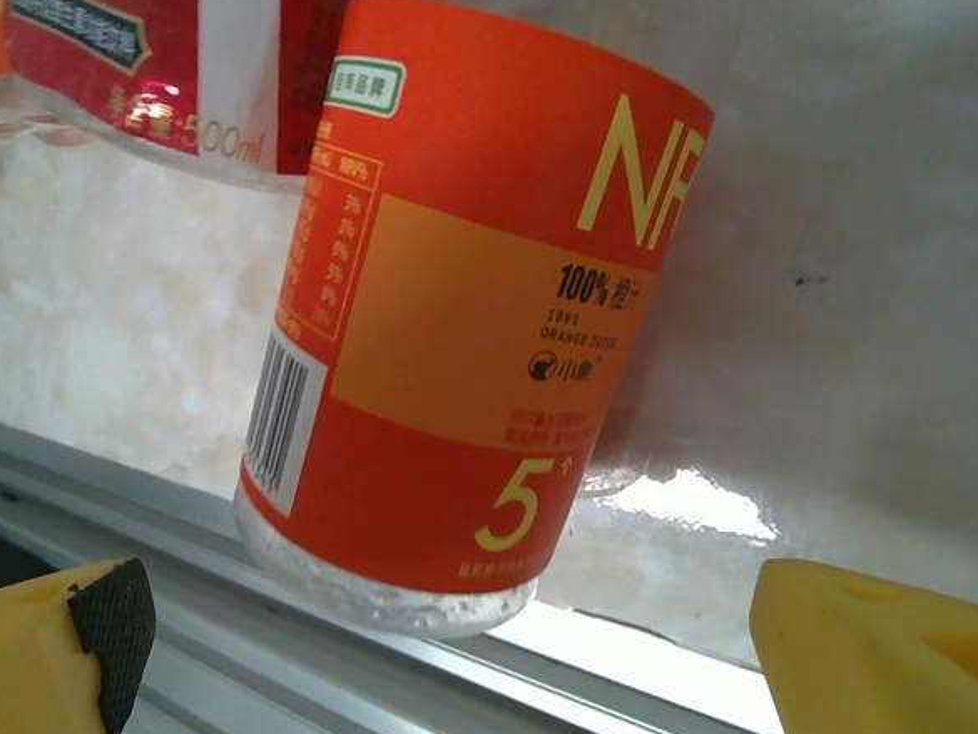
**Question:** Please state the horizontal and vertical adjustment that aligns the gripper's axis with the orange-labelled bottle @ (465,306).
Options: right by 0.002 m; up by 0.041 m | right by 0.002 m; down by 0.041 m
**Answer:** right by 0.002 m; up by 0.041 m

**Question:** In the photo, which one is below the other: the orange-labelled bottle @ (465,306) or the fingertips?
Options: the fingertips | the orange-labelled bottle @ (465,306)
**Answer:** the fingertips

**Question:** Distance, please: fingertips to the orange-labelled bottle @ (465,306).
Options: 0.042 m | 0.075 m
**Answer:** 0.042 m

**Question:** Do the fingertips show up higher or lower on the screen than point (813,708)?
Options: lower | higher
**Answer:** higher

